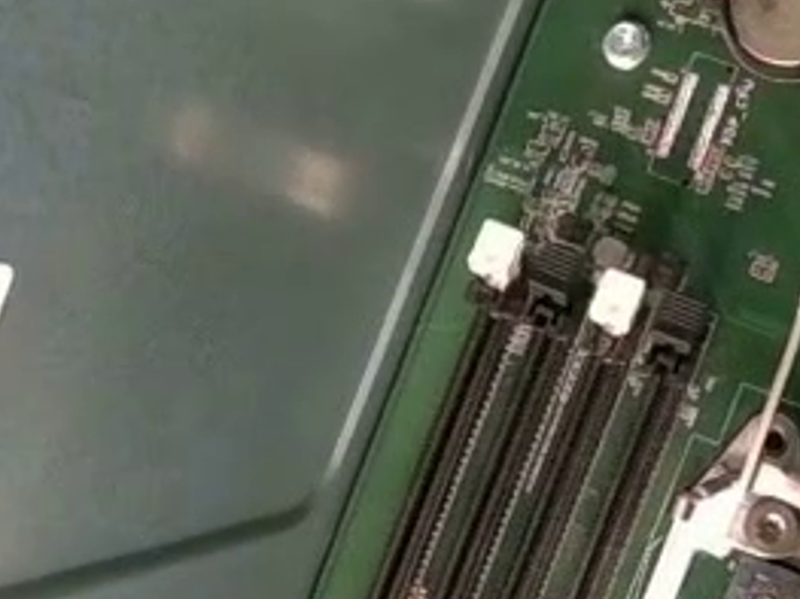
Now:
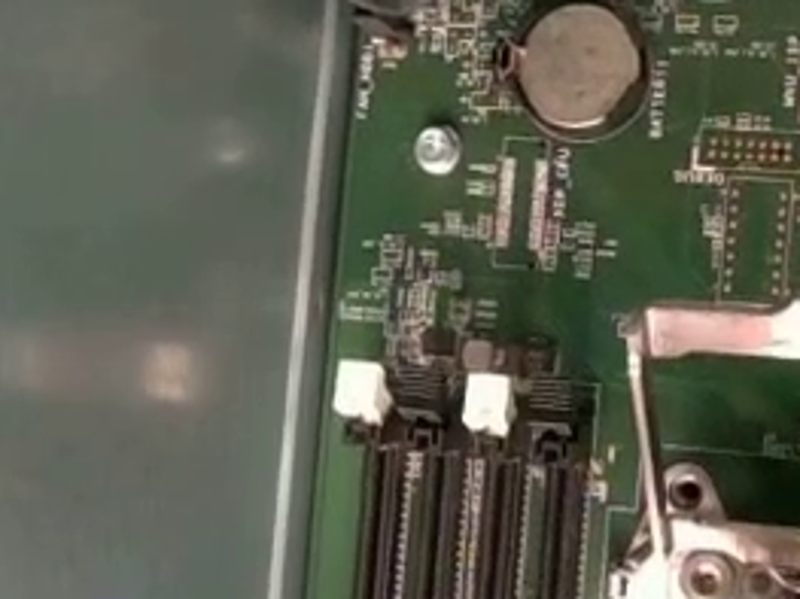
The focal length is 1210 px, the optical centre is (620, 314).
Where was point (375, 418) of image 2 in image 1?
[501, 283]
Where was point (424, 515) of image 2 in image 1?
[515, 390]
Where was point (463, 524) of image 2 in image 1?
[548, 410]
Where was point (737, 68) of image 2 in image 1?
out of view
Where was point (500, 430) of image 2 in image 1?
[619, 330]
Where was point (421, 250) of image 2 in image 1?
[582, 137]
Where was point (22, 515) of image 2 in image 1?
[192, 275]
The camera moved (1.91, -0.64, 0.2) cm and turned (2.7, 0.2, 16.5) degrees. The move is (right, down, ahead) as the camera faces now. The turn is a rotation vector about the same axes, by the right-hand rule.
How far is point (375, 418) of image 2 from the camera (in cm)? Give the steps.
Match in image 1: (501, 283)
Lens distortion: small
Corrected for the turn = (501, 283) rotated by (-2.7, -0.2, -16.5) degrees = (501, 375)
Parallax in x = 501 - 375 = 126 px
Pixels from centre = 501 - 620 = -119 px
Depth = (focal length · move right - pixels from centre · move ahead) / parallax = (1210 · 1.91 - (-119) · 0.2) / 126 = (2311.1 - (-23.8)) / 126 = 2334.9 / 126 = 18.5 cm
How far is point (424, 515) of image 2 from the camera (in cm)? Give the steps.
Match in image 1: (515, 390)
Lens distortion: small
Corrected for the turn = (515, 390) rotated by (-2.7, -0.2, -16.5) degrees = (545, 474)
Parallax in x = 545 - 424 = 121 px
Pixels from centre = 545 - 620 = -75 px
Depth = (focal length · move right - pixels from centre · move ahead) / parallax = (1210 · 1.91 - (-75) · 0.2) / 121 = (2311.1 - (-15)) / 121 = 2326.1 / 121 = 19.2 cm
